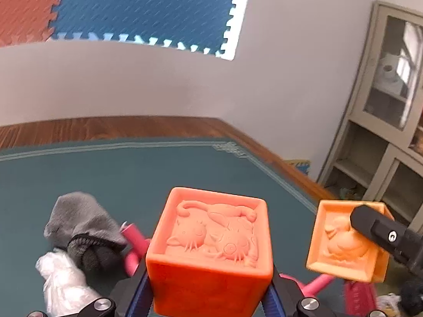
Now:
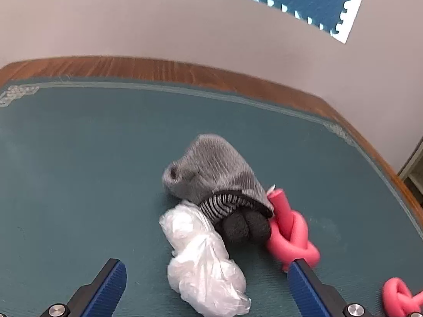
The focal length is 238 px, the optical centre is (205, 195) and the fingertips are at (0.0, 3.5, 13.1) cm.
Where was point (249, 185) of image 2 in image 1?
[100, 226]
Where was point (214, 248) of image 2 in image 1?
[68, 279]
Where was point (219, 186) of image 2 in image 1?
[75, 232]
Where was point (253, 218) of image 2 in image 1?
[100, 252]
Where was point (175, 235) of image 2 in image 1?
[43, 274]
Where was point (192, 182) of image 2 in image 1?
[58, 233]
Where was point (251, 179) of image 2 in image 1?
[103, 221]
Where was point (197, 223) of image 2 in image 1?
[58, 263]
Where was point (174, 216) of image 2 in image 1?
[42, 260]
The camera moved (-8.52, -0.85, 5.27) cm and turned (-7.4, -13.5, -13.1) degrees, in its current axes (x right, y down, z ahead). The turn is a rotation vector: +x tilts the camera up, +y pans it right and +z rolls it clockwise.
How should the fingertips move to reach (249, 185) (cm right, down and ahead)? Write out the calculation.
Match in image 1: (100, 226)
Lens distortion: too large to triangulate
Estimated depth ≈ 19.0 cm
Right of the camera = (x - centre x) · depth / focal length = (249 - 205) · 19.0 / 238 = 3.5 cm
Down from the camera = (y - centre y) · depth / focal length = (185 - 195) · 19.0 / 238 = -0.8 cm
Offset = (right, down, depth) - fingertips = (3.5, -0.8, 19.0) - (0.0, 3.5, 13.1) = (3.5, -4.3, 5.9) cm
Would the fingertips close on that exact spot? no
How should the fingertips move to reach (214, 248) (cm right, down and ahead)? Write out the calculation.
Match in image 1: (68, 279)
Lens distortion: too large to triangulate
Estimated depth ≈ 13.8 cm
Right of the camera = (x - centre x) · depth / focal length = (214 - 205) · 13.8 / 238 = 0.5 cm
Down from the camera = (y - centre y) · depth / focal length = (248 - 195) · 13.8 / 238 = 3.1 cm
Offset = (right, down, depth) - fingertips = (0.5, 3.1, 13.8) - (0.0, 3.5, 13.1) = (0.5, -0.4, 0.7) cm
Would the fingertips close on that exact spot? maybe
